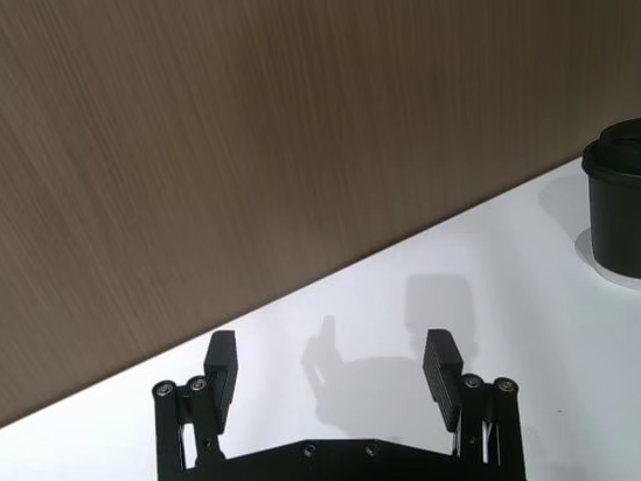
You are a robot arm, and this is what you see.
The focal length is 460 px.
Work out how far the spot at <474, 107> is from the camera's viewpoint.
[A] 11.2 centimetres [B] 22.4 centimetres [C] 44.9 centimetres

C

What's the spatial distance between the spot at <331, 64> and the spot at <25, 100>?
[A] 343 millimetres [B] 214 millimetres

B

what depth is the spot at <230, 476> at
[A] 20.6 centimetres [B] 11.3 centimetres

B

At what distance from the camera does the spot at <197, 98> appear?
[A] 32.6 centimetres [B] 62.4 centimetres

A

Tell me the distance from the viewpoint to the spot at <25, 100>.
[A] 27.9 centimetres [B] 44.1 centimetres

A

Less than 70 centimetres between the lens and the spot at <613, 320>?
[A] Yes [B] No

A

